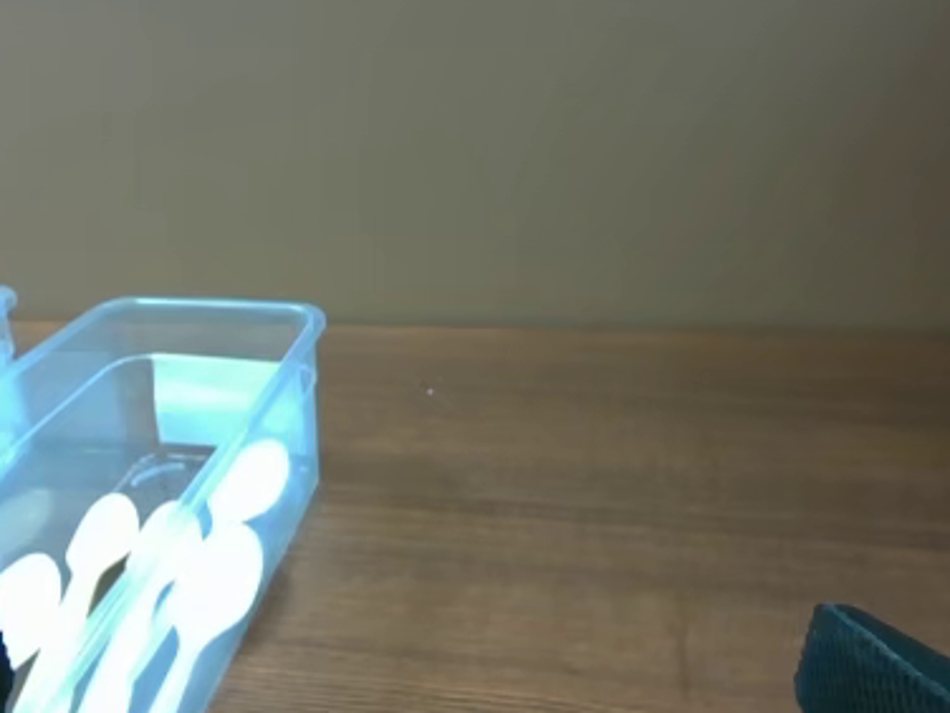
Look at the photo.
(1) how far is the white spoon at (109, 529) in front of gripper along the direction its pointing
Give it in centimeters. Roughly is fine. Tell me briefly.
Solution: Around 25 cm forward.
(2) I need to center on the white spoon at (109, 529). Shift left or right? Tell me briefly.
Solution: Left for the white spoon at (109, 529).
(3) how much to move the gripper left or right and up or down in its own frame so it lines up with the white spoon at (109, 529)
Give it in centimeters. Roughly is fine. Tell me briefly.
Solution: Shift 14 cm left and 18 cm down.
